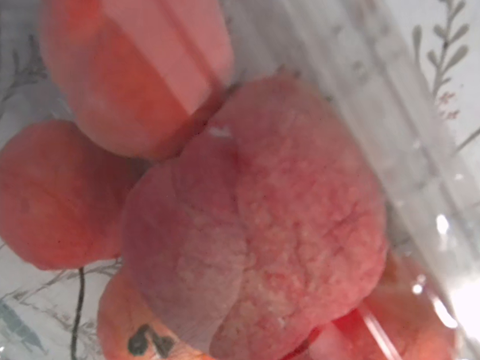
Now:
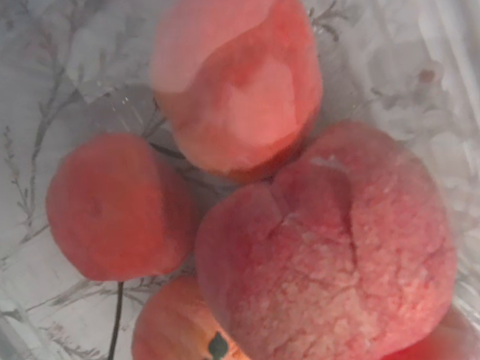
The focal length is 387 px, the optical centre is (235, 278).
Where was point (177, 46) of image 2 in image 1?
[51, 29]
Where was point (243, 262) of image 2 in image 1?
[145, 252]
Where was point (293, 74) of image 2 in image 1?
[174, 39]
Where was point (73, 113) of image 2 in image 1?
[18, 103]
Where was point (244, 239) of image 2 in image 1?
[144, 228]
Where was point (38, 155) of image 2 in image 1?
out of view
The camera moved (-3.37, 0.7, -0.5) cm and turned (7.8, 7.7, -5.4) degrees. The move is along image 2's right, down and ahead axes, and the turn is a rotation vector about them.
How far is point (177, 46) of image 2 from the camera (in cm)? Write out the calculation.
In image 1: (51, 29)
Lens distortion: small, but non-square pixels can throw off triangulation
Estimated depth ≈ 9.0 cm
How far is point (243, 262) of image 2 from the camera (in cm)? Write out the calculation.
In image 1: (145, 252)
Lens distortion: small
Corrected for the turn = (145, 252) rotated by (-7.8, -7.7, 5.4) degrees = (89, 294)
Disparity in x = 89 - 243 = -154 px
Pixels from centre = 89 - 235 = -146 px
Depth = (focal length * move right - pixels from centre * move ahead) / disparity = (387 * (-3.37) - (-146) * (-0.5)) / (-154) = (-1304.19 - 73) / (-154) = -1377.19 / (-154) = 8.9 cm
